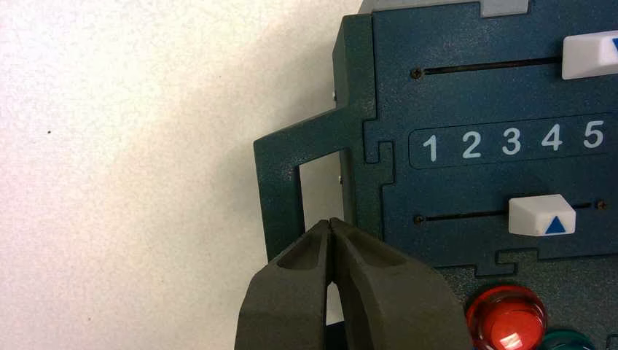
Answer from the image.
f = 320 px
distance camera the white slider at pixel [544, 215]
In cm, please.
11.1cm
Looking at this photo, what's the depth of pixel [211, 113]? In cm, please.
19.4cm
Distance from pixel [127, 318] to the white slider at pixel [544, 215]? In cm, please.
26.2cm
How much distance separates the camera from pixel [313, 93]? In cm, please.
19.1cm
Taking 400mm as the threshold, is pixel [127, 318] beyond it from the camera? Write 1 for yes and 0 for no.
0
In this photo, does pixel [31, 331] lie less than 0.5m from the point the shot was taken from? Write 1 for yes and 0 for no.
1
